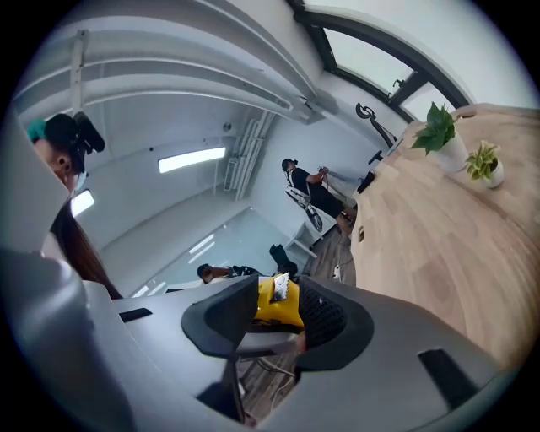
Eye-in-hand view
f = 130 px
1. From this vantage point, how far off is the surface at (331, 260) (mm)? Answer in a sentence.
The range from the camera to the surface at (331, 260) is 2284 millimetres.
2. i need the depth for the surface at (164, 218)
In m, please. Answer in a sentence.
The distance from the camera to the surface at (164, 218) is 2.48 metres.
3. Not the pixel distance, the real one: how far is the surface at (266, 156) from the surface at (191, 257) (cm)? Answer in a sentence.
The straight-line distance between the surface at (266, 156) and the surface at (191, 257) is 306 centimetres.
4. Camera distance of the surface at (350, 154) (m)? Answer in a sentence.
Measured from the camera, the surface at (350, 154) is 2.23 metres away.
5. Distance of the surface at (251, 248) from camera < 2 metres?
no
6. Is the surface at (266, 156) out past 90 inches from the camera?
yes
